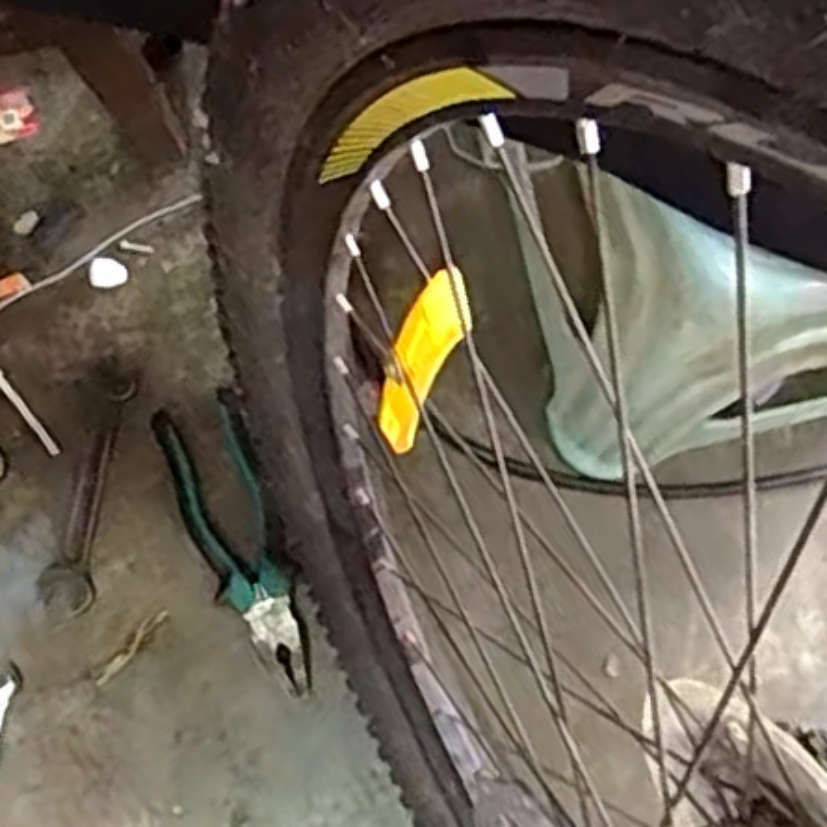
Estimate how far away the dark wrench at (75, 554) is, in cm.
71.8
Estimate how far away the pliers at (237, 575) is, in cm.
70.7
